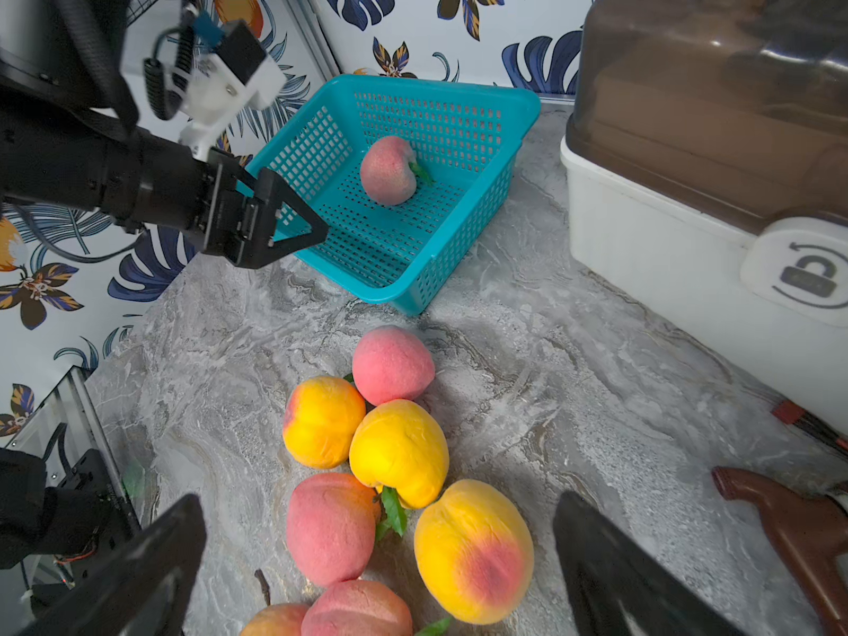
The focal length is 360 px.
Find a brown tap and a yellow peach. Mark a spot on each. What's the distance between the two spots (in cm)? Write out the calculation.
Brown tap: at (803, 526), depth: about 21.0 cm
Yellow peach: at (470, 541), depth: about 22.7 cm
Offset across the image: about 19.3 cm
Depth offset = 22.7 - 21.0 = 1.7 cm
Distance = sqrt(offset across the image^2 + depth offset^2) = sqrt(19.3^2 + 1.7^2) = 19.4 cm
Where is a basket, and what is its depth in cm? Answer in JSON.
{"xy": [389, 253], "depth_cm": 47.0}
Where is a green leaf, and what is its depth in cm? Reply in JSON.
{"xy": [389, 495], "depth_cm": 27.5}
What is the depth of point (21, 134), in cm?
20.0
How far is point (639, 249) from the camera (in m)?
0.27
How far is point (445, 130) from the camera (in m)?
0.45
